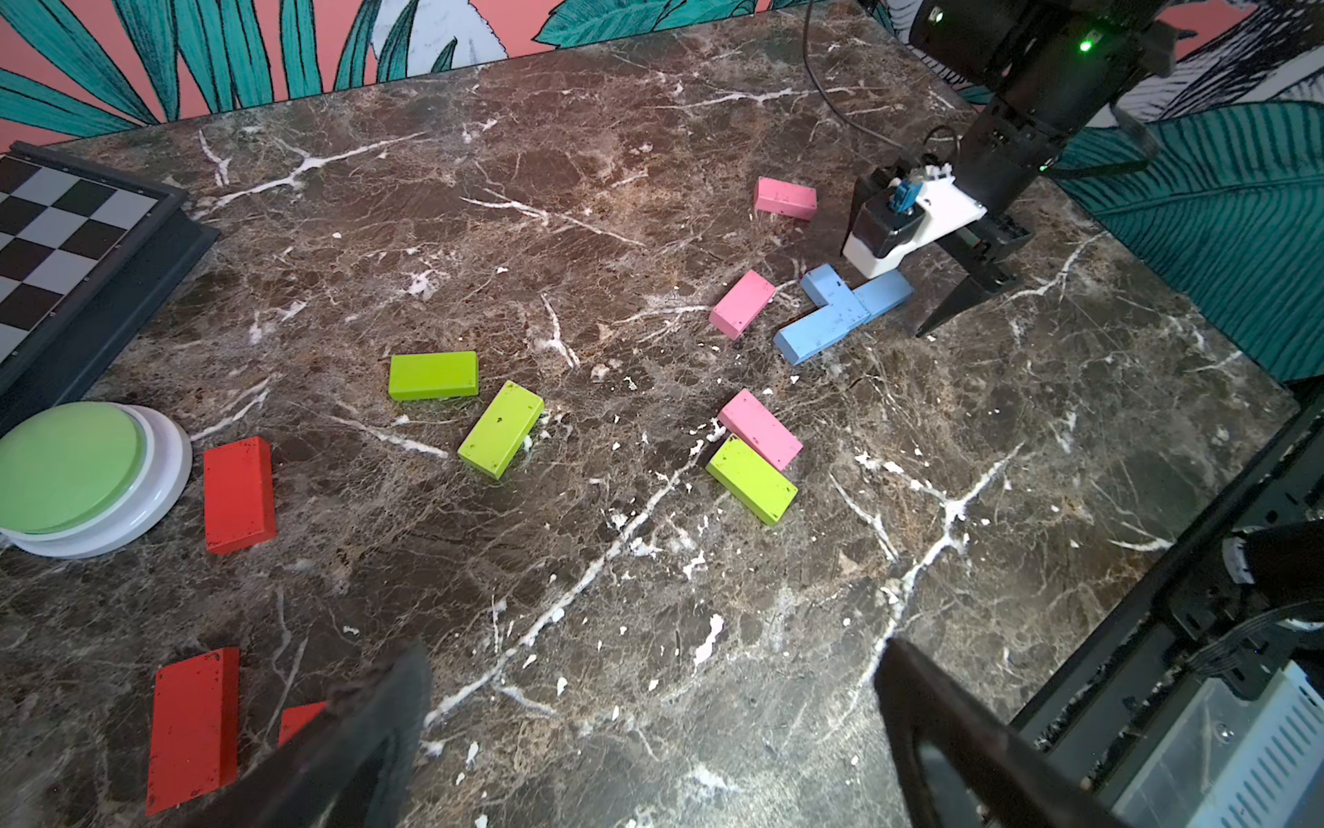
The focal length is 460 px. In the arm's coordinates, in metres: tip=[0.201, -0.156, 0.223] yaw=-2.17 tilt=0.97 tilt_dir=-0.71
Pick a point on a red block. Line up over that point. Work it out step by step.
Red block: at (239, 495)
Where the gripper would land: (597, 667)
Offset right in the image: about -0.221 m
Offset up in the image: about 0.088 m
Image right, in the arm's axes = (cos(yaw), sin(yaw)) = (cos(-2.17), sin(-2.17)) = (-0.564, -0.826)
Image up, in the arm's axes = (-sin(yaw), cos(yaw)) = (0.826, -0.564)
Move = offset right * image right + offset up * image up = -0.221 * (-0.564, -0.826) + 0.088 * (0.826, -0.564) = (0.197, 0.133) m
New position = tip + move = (0.201, -0.156) + (0.197, 0.133) = (0.398, -0.023) m
Distance to move = sqrt(0.197^2 + 0.133^2) = 0.238 m
Lined up already (within 0.02 m)? 0.238 >= 0.02, so no
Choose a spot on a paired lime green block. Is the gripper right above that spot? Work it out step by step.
Paired lime green block: at (752, 479)
Where the gripper would land: (597, 667)
Offset right in the image: about 0.103 m
Offset up in the image: about 0.109 m
Image right, in the arm's axes = (cos(yaw), sin(yaw)) = (cos(-2.17), sin(-2.17)) = (-0.564, -0.826)
Image up, in the arm's axes = (-sin(yaw), cos(yaw)) = (0.826, -0.564)
Move = offset right * image right + offset up * image up = 0.103 * (-0.564, -0.826) + 0.109 * (0.826, -0.564) = (0.032, -0.147) m
New position = tip + move = (0.201, -0.156) + (0.032, -0.147) = (0.233, -0.303) m
Distance to move = sqrt(0.032^2 + (-0.147)^2) = 0.150 m
Lined up (within 0.02 m)? 0.150 >= 0.02, so no
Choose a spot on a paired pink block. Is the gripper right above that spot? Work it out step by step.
Paired pink block: at (759, 429)
Where the gripper would land: (597, 667)
Offset right in the image: about 0.113 m
Offset up in the image: about 0.146 m
Image right, in the arm's axes = (cos(yaw), sin(yaw)) = (cos(-2.17), sin(-2.17)) = (-0.564, -0.826)
Image up, in the arm's axes = (-sin(yaw), cos(yaw)) = (0.826, -0.564)
Move = offset right * image right + offset up * image up = 0.113 * (-0.564, -0.826) + 0.146 * (0.826, -0.564) = (0.057, -0.176) m
New position = tip + move = (0.201, -0.156) + (0.057, -0.176) = (0.258, -0.332) m
Distance to move = sqrt(0.057^2 + (-0.176)^2) = 0.185 m
Lined up (within 0.02 m)? 0.185 >= 0.02, so no
